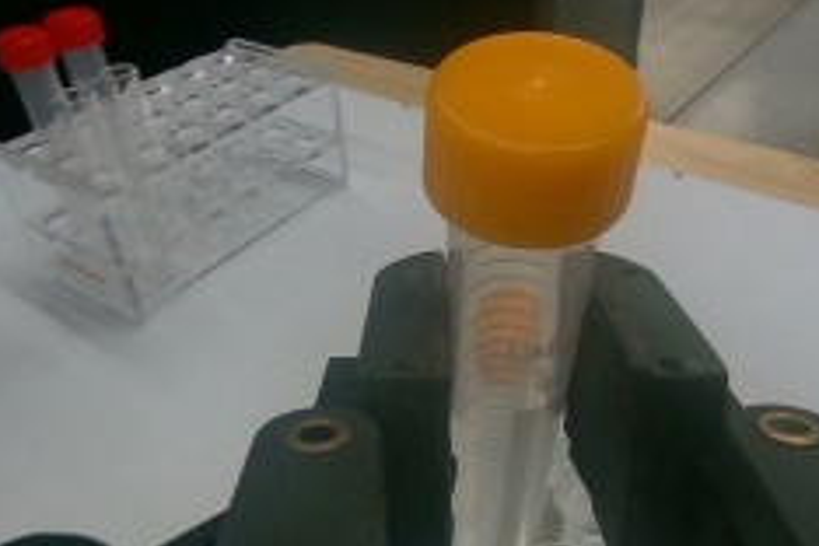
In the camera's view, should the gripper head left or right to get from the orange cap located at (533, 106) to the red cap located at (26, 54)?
Left.

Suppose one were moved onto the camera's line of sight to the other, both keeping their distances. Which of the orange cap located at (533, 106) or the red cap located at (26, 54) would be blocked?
The red cap.

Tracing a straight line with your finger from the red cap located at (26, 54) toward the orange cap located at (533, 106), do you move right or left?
Right.

